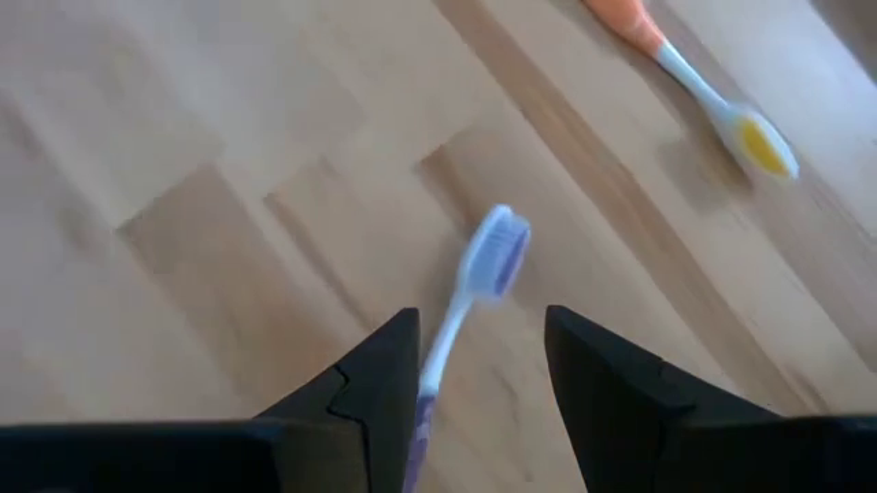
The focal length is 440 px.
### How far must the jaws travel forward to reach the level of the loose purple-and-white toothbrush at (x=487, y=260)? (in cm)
4.0

